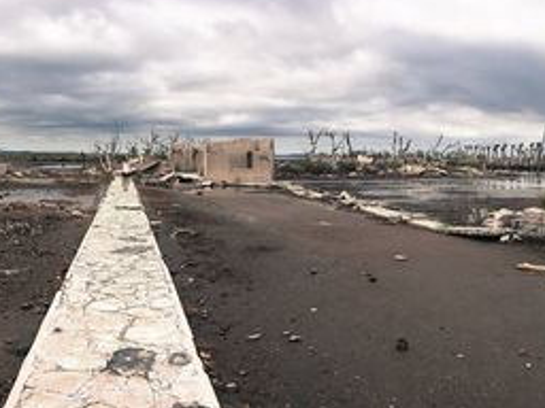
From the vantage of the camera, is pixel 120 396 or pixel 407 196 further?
pixel 407 196

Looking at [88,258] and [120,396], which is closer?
[120,396]

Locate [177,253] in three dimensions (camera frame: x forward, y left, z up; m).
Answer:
(11.80, 1.35, -0.71)

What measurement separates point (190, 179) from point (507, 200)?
1151 cm

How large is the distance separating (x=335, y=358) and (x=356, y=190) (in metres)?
26.6

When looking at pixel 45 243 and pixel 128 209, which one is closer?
pixel 45 243

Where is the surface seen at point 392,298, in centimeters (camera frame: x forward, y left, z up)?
(873, -117, -95)

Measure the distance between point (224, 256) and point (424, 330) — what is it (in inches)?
187

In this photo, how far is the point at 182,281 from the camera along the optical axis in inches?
379

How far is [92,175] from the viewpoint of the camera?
38.5 metres

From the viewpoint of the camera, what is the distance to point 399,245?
41.6 ft

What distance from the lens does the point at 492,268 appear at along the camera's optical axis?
34.6ft

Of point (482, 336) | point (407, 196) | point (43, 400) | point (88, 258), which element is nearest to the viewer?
point (43, 400)

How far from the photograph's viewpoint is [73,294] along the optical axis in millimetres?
7507

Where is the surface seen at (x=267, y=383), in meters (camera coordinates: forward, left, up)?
(5.85, 0.05, -1.23)

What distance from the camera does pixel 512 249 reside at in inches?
481

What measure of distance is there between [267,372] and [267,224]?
399 inches

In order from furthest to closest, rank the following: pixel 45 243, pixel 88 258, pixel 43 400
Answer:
pixel 45 243, pixel 88 258, pixel 43 400

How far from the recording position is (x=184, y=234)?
46.4 ft

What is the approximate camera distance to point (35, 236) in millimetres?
13274

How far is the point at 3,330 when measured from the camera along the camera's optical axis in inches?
274

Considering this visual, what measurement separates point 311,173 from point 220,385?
139 ft

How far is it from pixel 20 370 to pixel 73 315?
46.6 inches
